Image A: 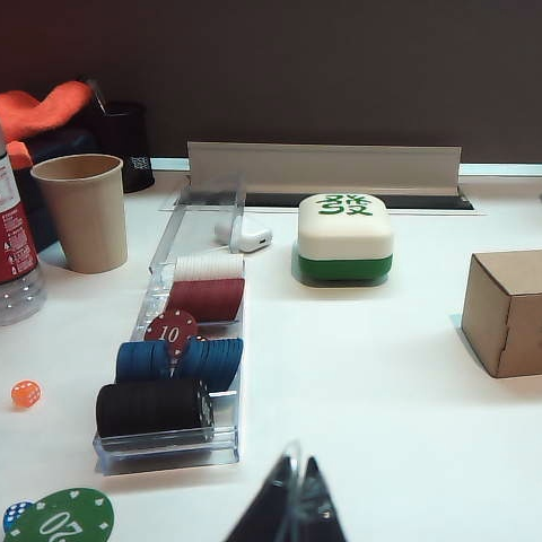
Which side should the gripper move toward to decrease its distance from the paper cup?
left

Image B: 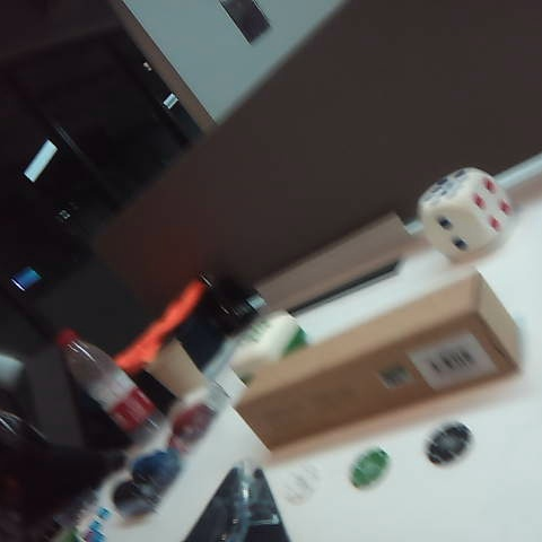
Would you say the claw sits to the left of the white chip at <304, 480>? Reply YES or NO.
YES

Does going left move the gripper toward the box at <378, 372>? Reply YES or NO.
NO

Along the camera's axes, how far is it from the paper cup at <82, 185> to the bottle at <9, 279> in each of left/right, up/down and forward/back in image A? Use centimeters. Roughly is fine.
left 3, then down 8, then back 4

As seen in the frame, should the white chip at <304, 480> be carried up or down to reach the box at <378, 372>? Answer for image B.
up

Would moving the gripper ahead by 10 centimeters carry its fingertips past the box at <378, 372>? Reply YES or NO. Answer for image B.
NO

